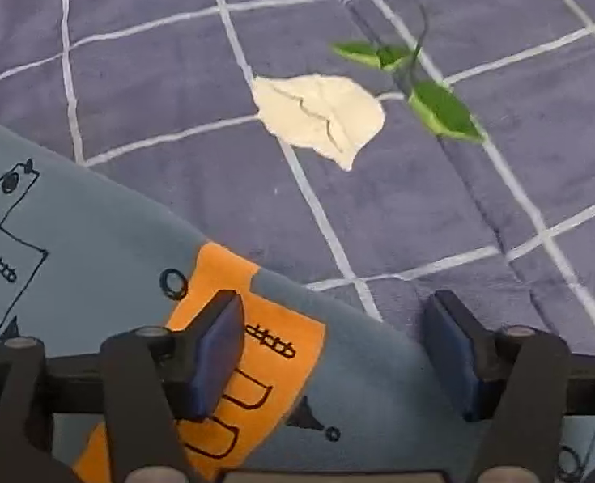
Question: I need to know which of the surface at (328, 424) and the surface at (565, 205) is farther from the camera.
Answer: The surface at (565, 205) is more distant.

Question: I need to know which of the surface at (556, 72) and the surface at (454, 337) is farther from the camera.
Answer: The surface at (556, 72) is more distant.

Question: I need to know which of the surface at (309, 132) and the surface at (448, 307) is farther from the camera.
Answer: The surface at (309, 132) is more distant.

Question: Could you estimate how far the surface at (259, 99) is from the camera?
Answer: Its depth is about 203 mm.

Question: What is the direct line distance between the surface at (309, 132) and the surface at (454, 337)?
Answer: roughly 100 mm

